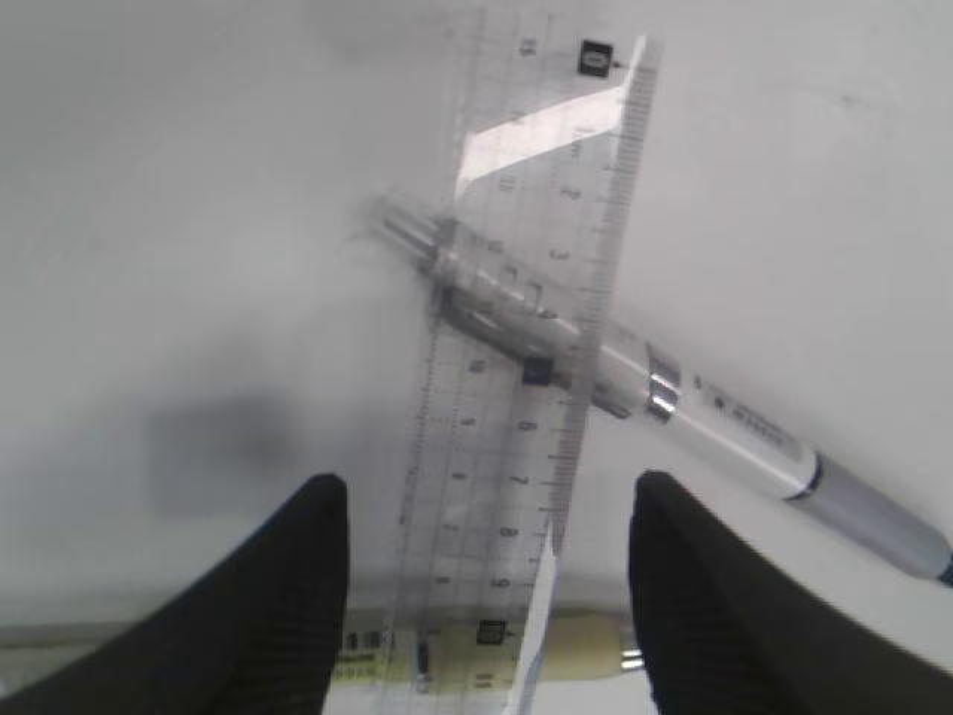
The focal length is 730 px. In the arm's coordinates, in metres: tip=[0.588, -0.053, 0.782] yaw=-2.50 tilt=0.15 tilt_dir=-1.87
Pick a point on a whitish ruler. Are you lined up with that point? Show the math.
Whitish ruler: pixel (521, 259)
Spot straight below the gripper: (481, 487)
Offset right in the picture ~ 0.005 m
Offset up in the picture ~ 0.042 m
Picture right, in the arm's axes = (cos(yaw), sin(yaw)) = (cos(-2.50), sin(-2.50)) = (-0.801, -0.598)
Picture up, in the arm's axes = (-sin(yaw), cos(yaw)) = (0.598, -0.801)
Move = offset right * picture right + offset up * picture up = 0.005 * (-0.801, -0.598) + 0.042 * (0.598, -0.801) = (0.021, -0.037) m
Goal = tip + move = (0.588, -0.053) + (0.021, -0.037) = (0.609, -0.090) m
Distance to move = sqrt(0.021**2 + (-0.037)**2) = 0.043 m
Lined up (within 0.02 m)? 0.043 >= 0.02, so no
